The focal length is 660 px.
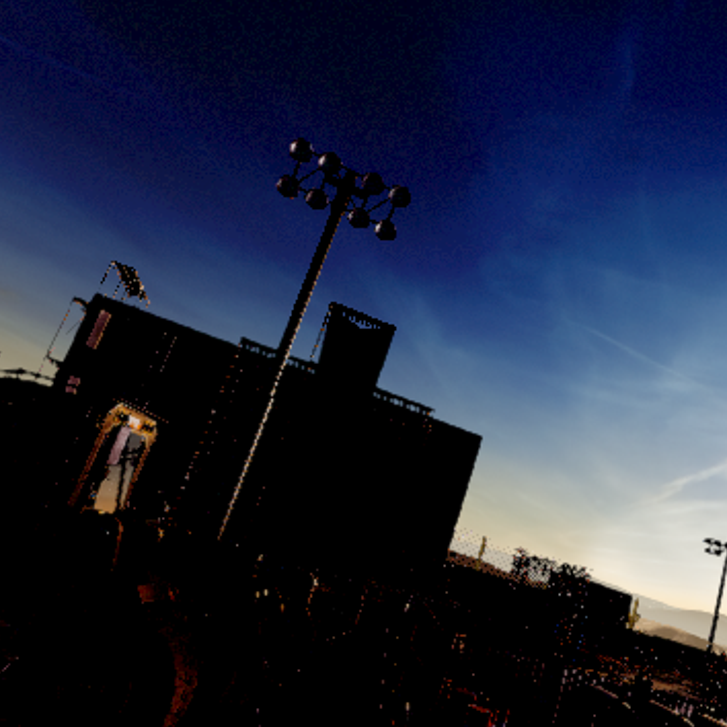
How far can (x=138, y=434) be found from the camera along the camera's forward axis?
11.0 metres

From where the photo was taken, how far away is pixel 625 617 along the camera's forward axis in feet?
158

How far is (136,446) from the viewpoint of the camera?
1146cm

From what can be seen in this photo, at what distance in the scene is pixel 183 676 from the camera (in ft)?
27.3

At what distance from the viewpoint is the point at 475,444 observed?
4222 cm

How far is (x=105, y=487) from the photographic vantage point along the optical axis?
125 ft

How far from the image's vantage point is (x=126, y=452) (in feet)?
127

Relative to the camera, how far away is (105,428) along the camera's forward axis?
396 inches

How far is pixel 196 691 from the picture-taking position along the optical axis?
1037cm
